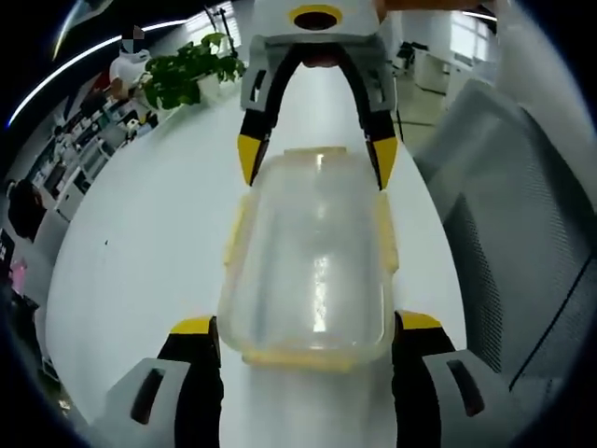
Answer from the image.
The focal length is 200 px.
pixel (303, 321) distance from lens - 165 millimetres
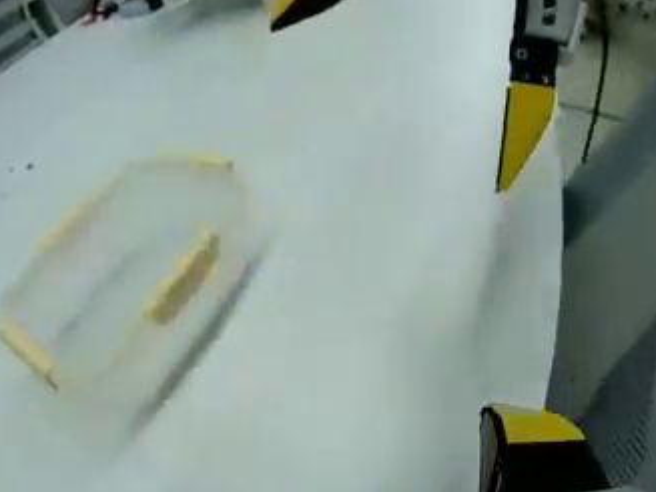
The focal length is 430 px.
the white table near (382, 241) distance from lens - 324 millimetres
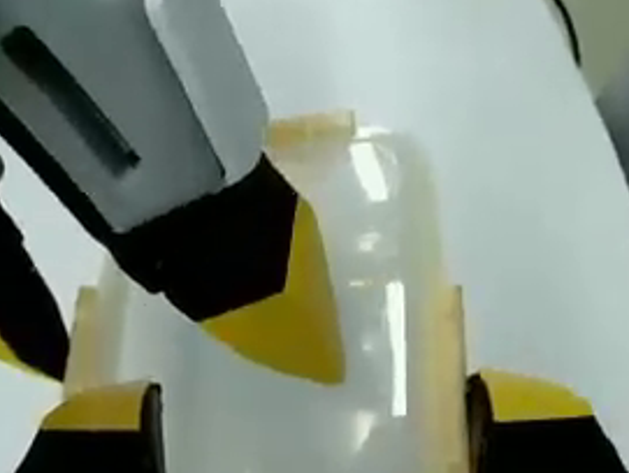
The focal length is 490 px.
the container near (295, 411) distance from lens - 194 millimetres
